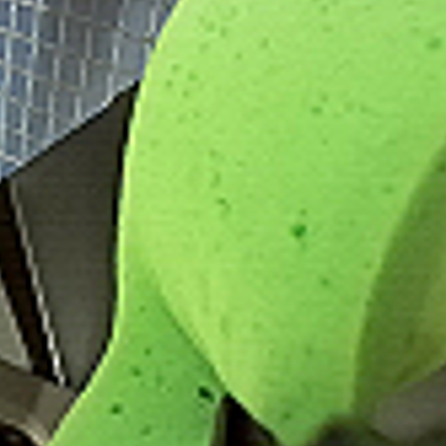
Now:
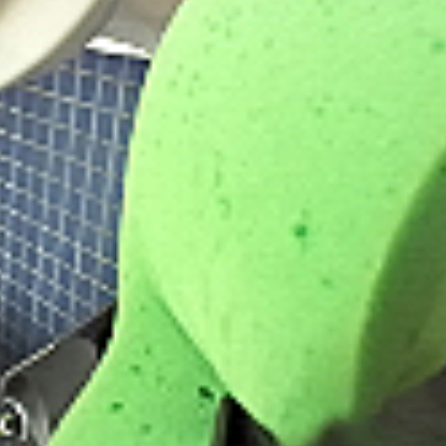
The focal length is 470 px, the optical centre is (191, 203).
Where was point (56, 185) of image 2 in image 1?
out of view
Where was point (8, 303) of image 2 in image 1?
out of view
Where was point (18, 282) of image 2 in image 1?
out of view
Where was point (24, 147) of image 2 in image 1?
out of view
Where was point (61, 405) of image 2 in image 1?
out of view
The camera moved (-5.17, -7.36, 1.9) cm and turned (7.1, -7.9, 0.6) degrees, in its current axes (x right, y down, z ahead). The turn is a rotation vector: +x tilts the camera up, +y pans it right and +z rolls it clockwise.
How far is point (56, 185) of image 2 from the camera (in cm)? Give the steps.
Same point in image 1: out of view, so can't triangulate
Depth ≈ 90.7 cm
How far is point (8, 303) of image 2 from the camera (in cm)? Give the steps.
Same point in image 1: out of view, so can't triangulate
Depth ≈ 106.0 cm
